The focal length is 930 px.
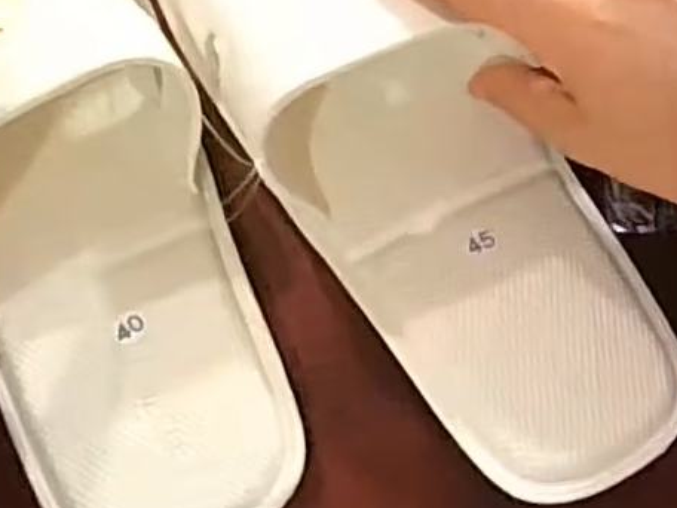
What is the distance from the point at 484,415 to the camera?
11.97 inches

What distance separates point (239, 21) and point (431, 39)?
0.242 ft

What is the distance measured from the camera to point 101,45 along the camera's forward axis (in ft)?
1.134

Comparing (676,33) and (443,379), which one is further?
(443,379)

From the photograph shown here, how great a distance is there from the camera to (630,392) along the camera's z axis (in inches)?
11.98

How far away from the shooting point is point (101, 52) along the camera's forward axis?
344mm

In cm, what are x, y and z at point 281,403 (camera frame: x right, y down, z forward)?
(-2.0, 5.2, 32.6)

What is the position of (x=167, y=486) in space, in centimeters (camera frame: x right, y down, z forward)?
(-5.7, 7.8, 31.6)

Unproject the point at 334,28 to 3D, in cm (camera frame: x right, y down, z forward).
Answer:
(-0.1, -7.7, 32.1)

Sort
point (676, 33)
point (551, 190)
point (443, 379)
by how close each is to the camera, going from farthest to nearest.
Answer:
point (551, 190) > point (443, 379) > point (676, 33)

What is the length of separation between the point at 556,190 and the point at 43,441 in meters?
0.202

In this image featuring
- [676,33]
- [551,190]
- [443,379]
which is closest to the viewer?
[676,33]

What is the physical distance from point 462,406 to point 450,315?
0.032m

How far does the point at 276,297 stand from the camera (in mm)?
354

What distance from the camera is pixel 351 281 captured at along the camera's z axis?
332mm

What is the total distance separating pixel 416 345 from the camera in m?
0.316

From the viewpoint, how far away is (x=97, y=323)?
1.120 feet

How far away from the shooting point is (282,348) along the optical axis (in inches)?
13.53

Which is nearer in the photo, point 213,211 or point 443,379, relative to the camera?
point 443,379

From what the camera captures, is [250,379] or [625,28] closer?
[625,28]

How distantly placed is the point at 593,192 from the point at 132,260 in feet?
0.568

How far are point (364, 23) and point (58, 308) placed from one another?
14.9cm

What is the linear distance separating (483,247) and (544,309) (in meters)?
0.031
